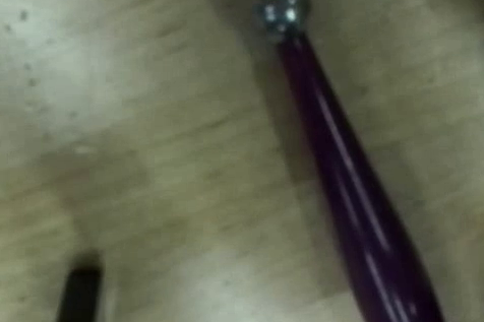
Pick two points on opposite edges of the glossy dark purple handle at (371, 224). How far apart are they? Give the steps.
Real span ~ 1.2 cm
Opposite edges: (337, 239), (397, 214)
Apparent span = sqrt((397 - 337)**2 + (239 - 214)**2) = 65 px
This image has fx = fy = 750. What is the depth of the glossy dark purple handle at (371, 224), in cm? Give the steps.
Depth = focal length * real span / apparent span = 750 * 1.2 / 65 = 13.8 cm
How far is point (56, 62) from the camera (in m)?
0.141
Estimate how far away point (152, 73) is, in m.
0.141
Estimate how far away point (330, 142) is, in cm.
13.6
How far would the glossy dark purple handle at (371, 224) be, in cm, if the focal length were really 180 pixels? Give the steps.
Depth = focal length * real span / apparent span = 180 * 1.2 / 65 = 3.3 cm
